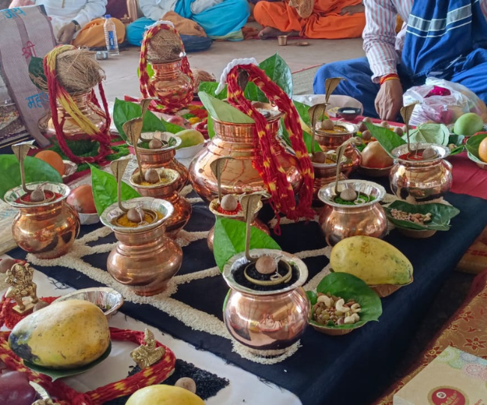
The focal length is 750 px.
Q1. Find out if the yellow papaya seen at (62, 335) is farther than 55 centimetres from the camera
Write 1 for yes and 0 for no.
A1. 1

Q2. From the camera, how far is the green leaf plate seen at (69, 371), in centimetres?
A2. about 87.1 centimetres

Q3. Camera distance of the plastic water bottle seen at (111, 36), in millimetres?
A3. about 4510 millimetres

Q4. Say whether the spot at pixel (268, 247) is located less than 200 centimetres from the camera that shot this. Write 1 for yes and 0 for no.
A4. 1

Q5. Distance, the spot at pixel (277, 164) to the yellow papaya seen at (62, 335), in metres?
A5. about 0.424 metres

